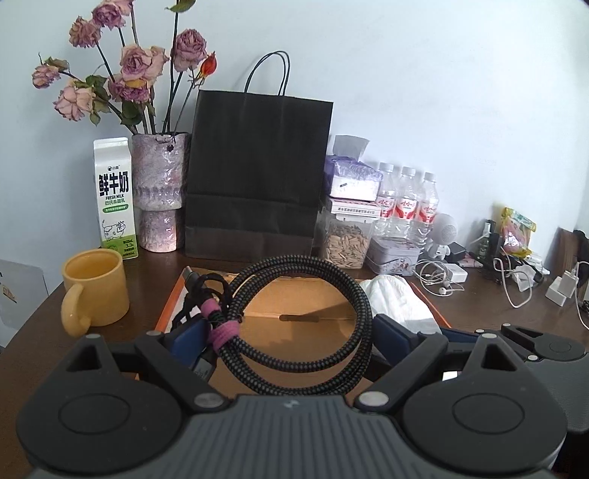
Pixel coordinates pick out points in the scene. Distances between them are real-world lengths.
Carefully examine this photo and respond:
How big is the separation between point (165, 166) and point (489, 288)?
78.3 cm

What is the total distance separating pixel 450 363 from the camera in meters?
0.08

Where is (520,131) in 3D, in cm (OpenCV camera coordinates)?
(71.5, -34.9, 62.5)

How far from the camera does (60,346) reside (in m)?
0.25

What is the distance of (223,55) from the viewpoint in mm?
505

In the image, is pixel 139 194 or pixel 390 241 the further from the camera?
pixel 390 241

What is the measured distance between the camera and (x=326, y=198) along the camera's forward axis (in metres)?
0.52

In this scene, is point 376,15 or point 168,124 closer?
point 168,124

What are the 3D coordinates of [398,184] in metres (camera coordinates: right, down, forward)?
(0.244, -0.131, 0.625)

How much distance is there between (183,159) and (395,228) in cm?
49.0

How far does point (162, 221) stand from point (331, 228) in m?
0.34

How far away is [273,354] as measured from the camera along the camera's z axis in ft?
1.07

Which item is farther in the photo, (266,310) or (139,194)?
(139,194)

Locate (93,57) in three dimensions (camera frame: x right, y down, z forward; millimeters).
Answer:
(-486, -451, 445)

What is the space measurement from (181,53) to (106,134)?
0.33 m

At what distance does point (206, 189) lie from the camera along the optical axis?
507 mm

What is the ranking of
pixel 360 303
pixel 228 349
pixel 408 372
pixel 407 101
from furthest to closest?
1. pixel 407 101
2. pixel 360 303
3. pixel 228 349
4. pixel 408 372

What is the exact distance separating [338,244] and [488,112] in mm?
597

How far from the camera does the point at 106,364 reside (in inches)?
2.59

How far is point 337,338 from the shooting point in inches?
14.57

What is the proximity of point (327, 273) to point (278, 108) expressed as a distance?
1.338 ft

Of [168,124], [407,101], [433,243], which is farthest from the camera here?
[433,243]

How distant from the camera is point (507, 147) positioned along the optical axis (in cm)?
64.3
